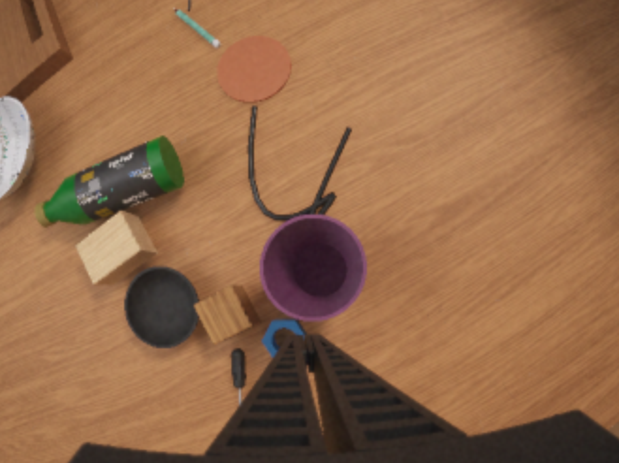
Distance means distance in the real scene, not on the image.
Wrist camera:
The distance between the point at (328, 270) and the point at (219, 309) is 4.5 in.
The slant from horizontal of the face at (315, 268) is 0°.
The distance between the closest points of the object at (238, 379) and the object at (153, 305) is 1.7 in.
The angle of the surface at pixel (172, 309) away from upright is 90°.
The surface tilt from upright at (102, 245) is 90°.
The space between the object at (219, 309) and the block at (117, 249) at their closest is 3.1 in.
